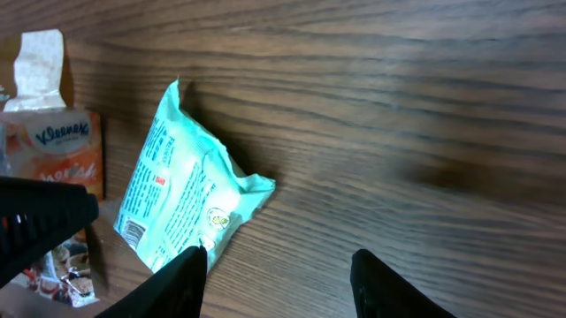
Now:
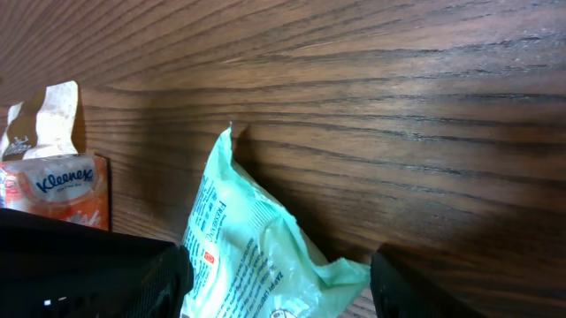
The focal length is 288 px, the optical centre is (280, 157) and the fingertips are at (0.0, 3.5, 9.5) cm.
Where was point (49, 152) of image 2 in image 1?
[34, 104]
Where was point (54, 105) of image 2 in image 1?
[34, 54]
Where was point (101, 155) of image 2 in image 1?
[93, 109]
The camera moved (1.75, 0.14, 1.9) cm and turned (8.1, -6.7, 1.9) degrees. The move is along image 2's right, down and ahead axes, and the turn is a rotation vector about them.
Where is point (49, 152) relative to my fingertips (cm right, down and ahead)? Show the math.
In image 1: (34, 104)
Lens distortion: small
With the camera's turn undone = (34, 104) rotated by (-8.1, 6.7, -1.9) degrees = (89, 155)
Parallax in x = 89 - 49 = 40 px
Pixels from centre = 89 - 280 = -191 px
Depth = (focal length * move right - pixels from centre * move ahead) / parallax = (288 * 1.75 - (-191) * 1.9) / 40 = (504 - (-362.9)) / 40 = 866.9 / 40 = 21.7 cm
Right of the camera ~ -17.7 cm
Down from the camera ~ -0.4 cm
Offset = (right, down, depth) - fingertips = (-17.7, -0.4, 21.7) - (0.0, 3.5, 9.5) = (-17.7, -3.9, 12.2) cm
Would closing now pinch that exact spot? no
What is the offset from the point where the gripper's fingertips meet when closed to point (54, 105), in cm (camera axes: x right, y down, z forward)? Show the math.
In image 1: (34, 54)
Lens distortion: small
With the camera's turn undone = (34, 54) rotated by (-8.1, 6.7, -1.9) degrees = (92, 111)
Parallax in x = 92 - 54 = 38 px
Pixels from centre = 92 - 280 = -188 px
Depth = (focal length * move right - pixels from centre * move ahead) / parallax = (288 * 1.75 - (-188) * 1.9) / 38 = (504 - (-357.2)) / 38 = 861.2 / 38 = 22.7 cm
Right of the camera ~ -18.1 cm
Down from the camera ~ -4.2 cm
Offset = (right, down, depth) - fingertips = (-18.1, -4.2, 22.7) - (0.0, 3.5, 9.5) = (-18.1, -7.7, 13.2) cm
Would closing now pinch that exact spot? no
